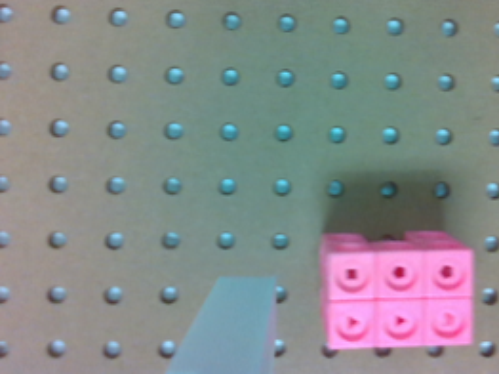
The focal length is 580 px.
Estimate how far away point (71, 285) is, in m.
0.270
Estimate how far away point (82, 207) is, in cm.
26.8
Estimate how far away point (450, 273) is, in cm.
24.3
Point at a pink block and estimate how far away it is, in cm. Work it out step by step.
Position in the image: (450, 321)
Edge pixels: (425, 321), (473, 321)
Apparent size = 473 - 425 = 48 px
Real size ≈ 2.0 cm
Distance = focal length · real size / apparent size = 580 · 2.0 / 48 = 24.2 cm
